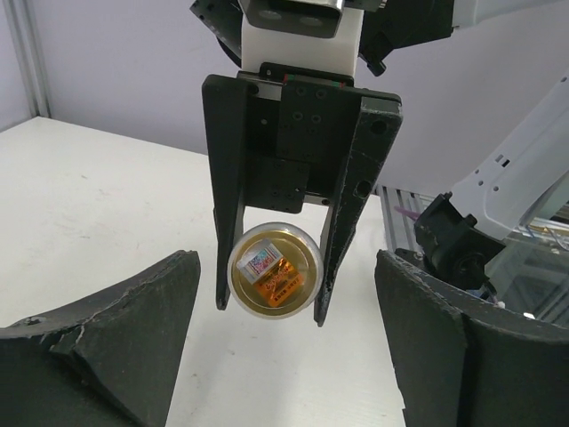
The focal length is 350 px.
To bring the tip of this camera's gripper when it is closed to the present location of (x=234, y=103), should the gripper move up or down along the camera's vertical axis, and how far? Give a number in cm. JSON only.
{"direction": "up", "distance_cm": 7.4}

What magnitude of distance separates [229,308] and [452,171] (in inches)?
20.70

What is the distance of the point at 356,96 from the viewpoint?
0.574 feet

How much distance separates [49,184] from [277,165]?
1.535 feet

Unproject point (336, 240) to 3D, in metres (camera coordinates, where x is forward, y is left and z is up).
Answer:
(0.190, -0.028, -0.013)

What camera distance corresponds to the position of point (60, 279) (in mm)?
390

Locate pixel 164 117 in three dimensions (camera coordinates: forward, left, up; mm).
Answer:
(703, 243, 201)

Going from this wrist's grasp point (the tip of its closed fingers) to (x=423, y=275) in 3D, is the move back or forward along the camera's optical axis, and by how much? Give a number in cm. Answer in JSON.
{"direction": "back", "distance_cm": 3.7}

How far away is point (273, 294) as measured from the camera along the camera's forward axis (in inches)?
5.86

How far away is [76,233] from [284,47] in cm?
40.3

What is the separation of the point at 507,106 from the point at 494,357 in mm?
682

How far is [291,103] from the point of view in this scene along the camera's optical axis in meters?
0.181

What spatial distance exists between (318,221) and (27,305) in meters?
0.398

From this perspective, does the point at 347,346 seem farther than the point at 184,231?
No

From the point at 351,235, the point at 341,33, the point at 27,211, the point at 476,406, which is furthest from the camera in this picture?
the point at 27,211

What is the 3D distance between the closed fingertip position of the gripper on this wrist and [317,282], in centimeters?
1.8

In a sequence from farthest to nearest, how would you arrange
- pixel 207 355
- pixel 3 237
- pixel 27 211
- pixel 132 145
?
1. pixel 132 145
2. pixel 27 211
3. pixel 3 237
4. pixel 207 355

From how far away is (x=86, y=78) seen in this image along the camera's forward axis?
2.235ft

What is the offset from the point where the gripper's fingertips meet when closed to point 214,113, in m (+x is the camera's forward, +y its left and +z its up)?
(0.024, 0.035, 0.070)

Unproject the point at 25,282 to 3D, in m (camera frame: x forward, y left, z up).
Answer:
(0.379, 0.285, -0.072)

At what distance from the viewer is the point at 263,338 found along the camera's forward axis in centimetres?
37.8

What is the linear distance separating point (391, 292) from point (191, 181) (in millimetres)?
524

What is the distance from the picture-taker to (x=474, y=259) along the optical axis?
14.61 inches

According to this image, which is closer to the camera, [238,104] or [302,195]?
[238,104]

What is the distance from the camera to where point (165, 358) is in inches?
4.39

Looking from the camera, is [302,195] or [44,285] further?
[44,285]

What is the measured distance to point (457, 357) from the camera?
75 mm
